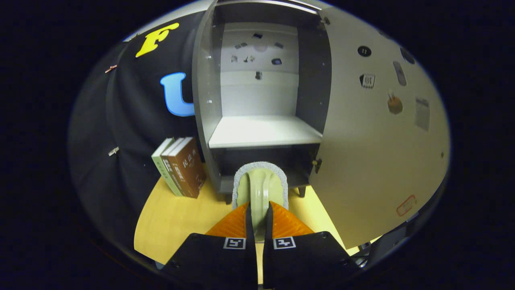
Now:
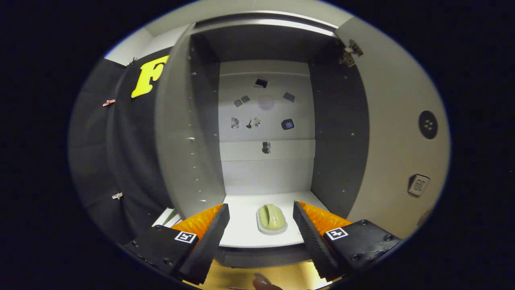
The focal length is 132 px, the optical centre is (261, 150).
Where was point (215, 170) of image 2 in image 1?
[217, 90]
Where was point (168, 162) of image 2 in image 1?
[197, 65]
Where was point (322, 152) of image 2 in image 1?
[303, 82]
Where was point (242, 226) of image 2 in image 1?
[238, 129]
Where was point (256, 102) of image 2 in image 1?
[252, 46]
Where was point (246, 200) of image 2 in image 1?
[240, 118]
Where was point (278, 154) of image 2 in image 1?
[268, 81]
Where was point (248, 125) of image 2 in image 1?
[245, 60]
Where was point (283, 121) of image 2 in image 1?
[273, 59]
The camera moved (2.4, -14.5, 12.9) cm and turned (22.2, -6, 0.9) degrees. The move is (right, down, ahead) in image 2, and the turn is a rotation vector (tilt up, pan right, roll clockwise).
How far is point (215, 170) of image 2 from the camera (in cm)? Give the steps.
In image 1: (217, 90)
Lens distortion: too large to triangulate
Depth ≈ 39.2 cm
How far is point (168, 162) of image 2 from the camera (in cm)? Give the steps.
In image 1: (197, 65)
Lens distortion: too large to triangulate
Depth ≈ 17.1 cm
